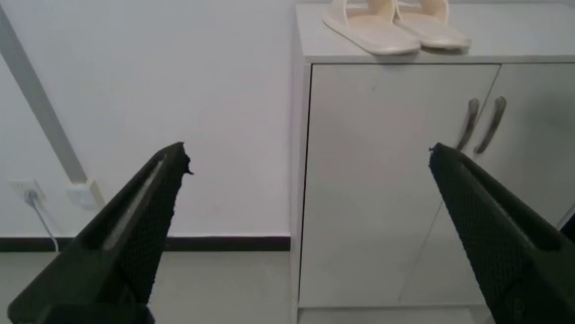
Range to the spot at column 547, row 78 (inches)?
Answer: 15.3 inches
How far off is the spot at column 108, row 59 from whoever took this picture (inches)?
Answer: 22.9 inches
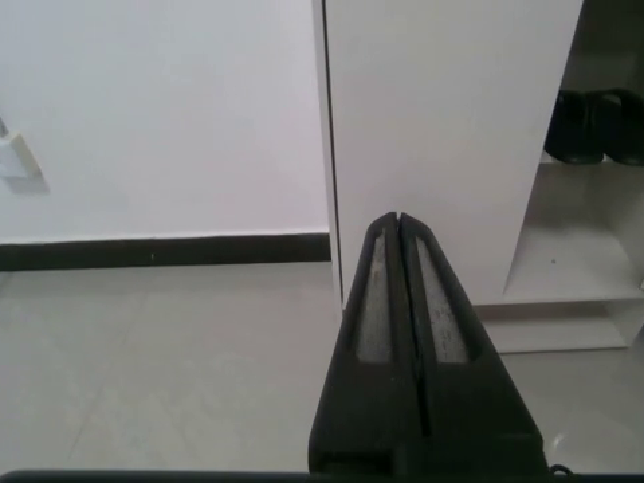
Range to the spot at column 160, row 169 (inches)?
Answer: 28.2 inches
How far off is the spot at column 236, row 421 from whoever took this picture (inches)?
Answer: 23.7 inches
